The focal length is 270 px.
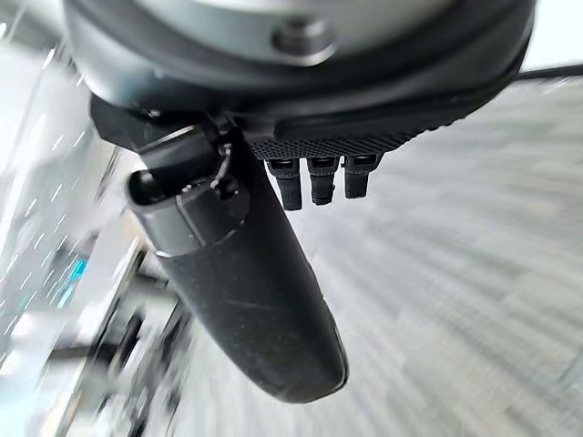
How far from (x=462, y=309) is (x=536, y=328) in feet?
0.482

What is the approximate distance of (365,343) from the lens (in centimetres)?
87.3

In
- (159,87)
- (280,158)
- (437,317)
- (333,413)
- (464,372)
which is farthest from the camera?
(333,413)

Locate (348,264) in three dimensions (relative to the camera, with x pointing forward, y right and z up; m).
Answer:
(1.072, 0.224, -0.142)

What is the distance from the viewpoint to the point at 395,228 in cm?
94.5

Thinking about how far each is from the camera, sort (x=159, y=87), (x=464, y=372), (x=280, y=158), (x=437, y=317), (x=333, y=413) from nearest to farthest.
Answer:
1. (x=159, y=87)
2. (x=280, y=158)
3. (x=464, y=372)
4. (x=437, y=317)
5. (x=333, y=413)

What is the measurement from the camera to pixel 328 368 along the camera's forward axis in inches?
3.20

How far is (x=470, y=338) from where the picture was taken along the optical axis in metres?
0.646

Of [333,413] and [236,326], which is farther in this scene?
[333,413]

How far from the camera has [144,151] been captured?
5.7 centimetres

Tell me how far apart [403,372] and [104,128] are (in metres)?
0.866

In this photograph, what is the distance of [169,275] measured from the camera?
0.063 meters

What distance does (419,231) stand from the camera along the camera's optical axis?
0.867 m

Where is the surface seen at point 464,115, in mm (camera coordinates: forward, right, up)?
(62, 38, 25)

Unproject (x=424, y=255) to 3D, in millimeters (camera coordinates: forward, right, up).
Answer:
(825, 395, -82)

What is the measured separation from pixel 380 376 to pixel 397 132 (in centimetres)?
88.3

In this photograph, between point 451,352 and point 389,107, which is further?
point 451,352

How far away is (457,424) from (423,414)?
8.2cm

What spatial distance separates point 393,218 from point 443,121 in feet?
3.163

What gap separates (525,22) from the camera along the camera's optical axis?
0.148ft

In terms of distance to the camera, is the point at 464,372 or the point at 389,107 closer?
the point at 389,107

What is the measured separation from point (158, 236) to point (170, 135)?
2.0 cm

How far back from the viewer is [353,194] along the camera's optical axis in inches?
6.35
